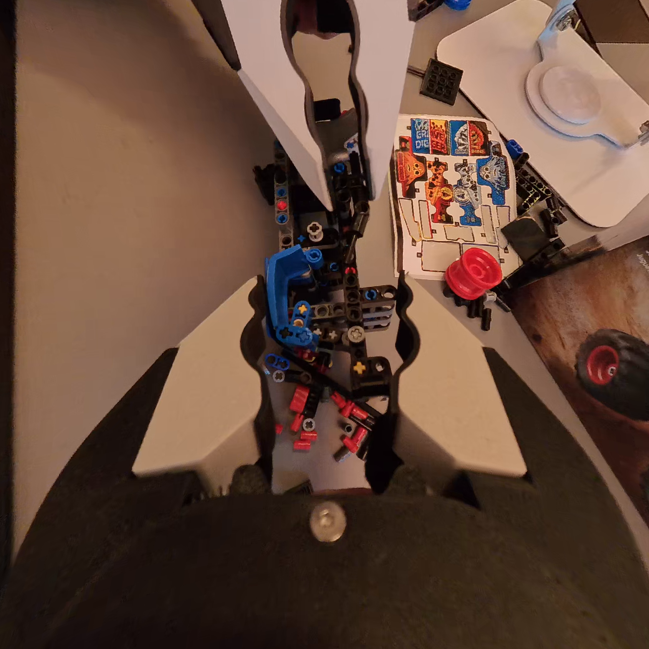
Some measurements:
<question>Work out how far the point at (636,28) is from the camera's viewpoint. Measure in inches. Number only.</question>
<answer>12.4</answer>
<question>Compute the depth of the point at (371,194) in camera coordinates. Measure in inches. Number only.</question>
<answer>5.5</answer>
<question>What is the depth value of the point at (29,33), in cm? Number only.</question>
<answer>21.3</answer>
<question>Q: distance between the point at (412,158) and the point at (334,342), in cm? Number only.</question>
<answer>18.3</answer>
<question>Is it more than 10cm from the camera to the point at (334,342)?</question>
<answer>yes</answer>
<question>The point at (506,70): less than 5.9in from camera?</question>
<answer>no</answer>
